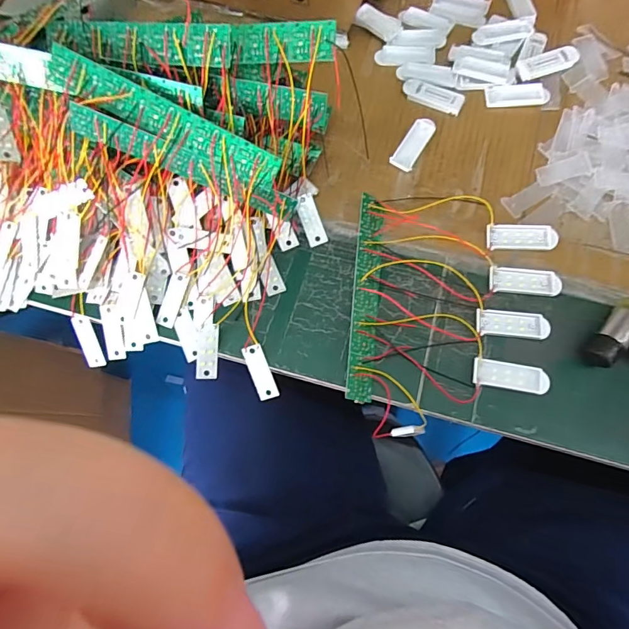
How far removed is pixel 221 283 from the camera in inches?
13.98

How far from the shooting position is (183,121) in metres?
0.306

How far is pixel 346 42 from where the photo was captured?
0.421 meters

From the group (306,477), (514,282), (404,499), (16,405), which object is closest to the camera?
(514,282)

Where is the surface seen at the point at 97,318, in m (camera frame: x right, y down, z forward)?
(-0.186, 0.004, 0.358)

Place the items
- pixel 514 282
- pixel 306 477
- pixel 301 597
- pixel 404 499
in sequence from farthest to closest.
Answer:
1. pixel 404 499
2. pixel 306 477
3. pixel 514 282
4. pixel 301 597

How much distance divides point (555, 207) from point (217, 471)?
1.305 ft

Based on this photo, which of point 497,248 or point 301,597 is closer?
point 301,597

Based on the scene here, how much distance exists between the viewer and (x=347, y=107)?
0.399 metres

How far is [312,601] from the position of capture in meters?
0.310

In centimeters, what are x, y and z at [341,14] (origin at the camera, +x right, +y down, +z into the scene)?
(2.6, -28.9, 40.2)

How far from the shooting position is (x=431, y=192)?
1.243 ft

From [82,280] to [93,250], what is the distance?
0.028 meters

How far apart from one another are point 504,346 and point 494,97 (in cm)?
23.7

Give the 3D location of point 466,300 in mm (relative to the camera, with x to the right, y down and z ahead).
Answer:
(126, -12, 348)

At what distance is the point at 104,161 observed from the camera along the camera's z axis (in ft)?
1.046

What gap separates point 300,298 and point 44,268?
0.216 meters

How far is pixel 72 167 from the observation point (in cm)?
33.2

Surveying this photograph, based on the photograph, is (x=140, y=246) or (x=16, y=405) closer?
(x=140, y=246)

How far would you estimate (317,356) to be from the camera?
34.0 centimetres

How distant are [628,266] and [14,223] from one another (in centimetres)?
52.5

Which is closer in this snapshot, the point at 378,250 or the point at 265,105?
the point at 265,105

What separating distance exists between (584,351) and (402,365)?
0.143 metres
